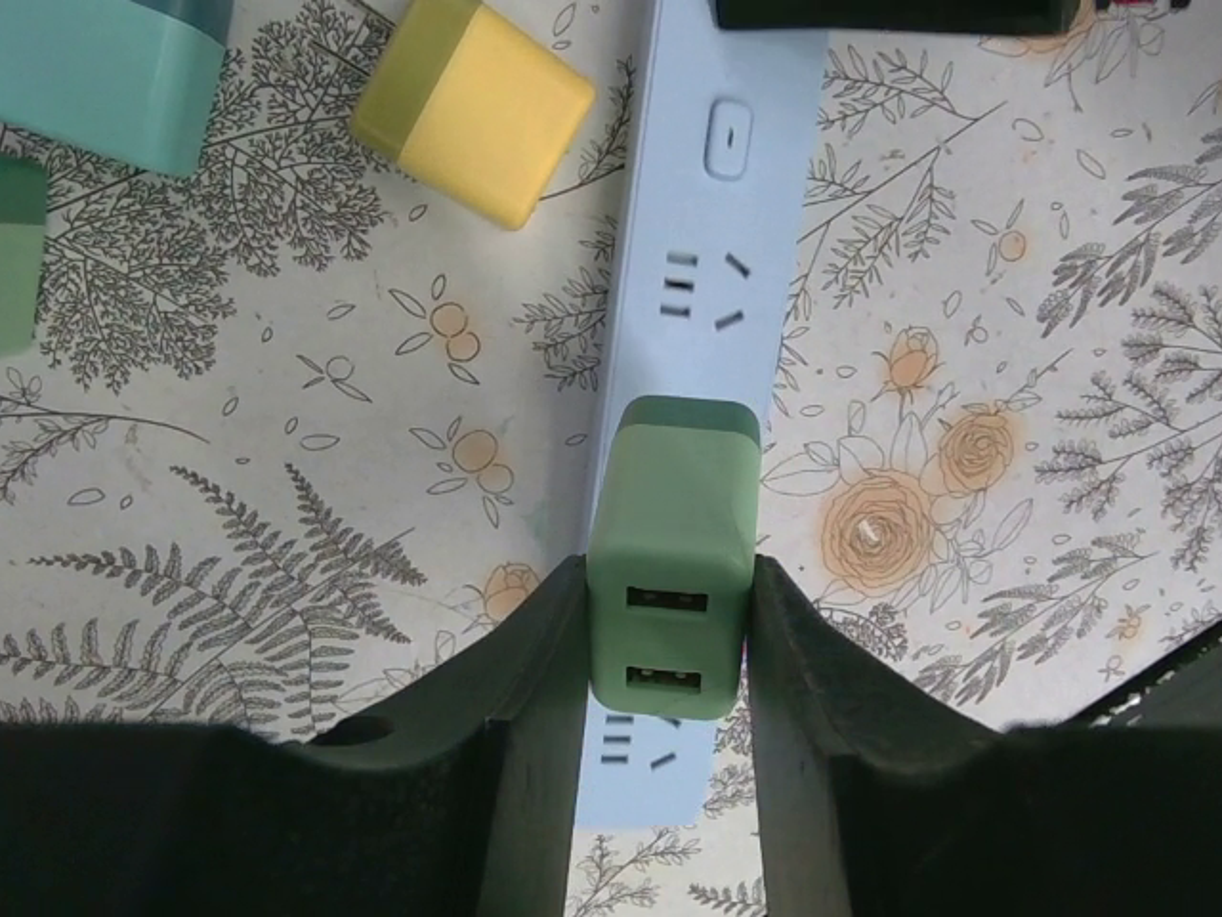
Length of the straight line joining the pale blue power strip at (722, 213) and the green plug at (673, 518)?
10.4 cm
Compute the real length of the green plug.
5.7 cm
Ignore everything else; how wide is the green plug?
2.5 cm
